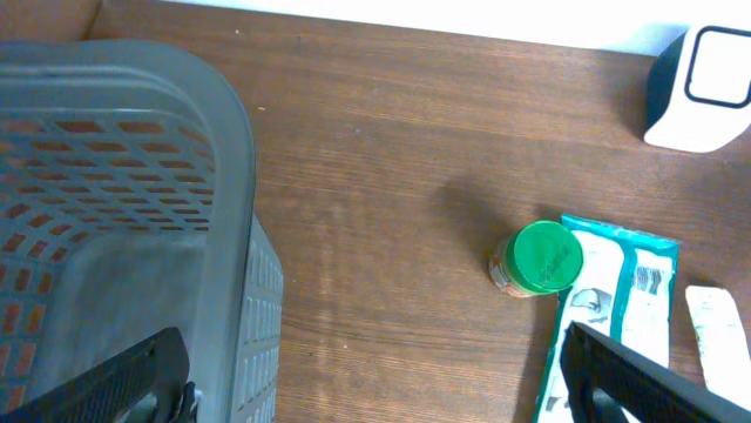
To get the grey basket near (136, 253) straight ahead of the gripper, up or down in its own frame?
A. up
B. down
B. down
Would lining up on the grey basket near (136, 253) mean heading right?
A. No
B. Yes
A. No
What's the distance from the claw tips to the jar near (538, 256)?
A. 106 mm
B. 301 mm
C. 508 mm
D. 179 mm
B. 301 mm
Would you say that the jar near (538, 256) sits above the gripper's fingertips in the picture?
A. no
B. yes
B. yes
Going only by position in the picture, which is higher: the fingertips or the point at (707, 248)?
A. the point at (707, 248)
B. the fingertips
A. the point at (707, 248)
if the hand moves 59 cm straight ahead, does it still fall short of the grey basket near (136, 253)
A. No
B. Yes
A. No
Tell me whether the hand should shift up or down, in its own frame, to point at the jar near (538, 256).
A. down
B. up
A. down
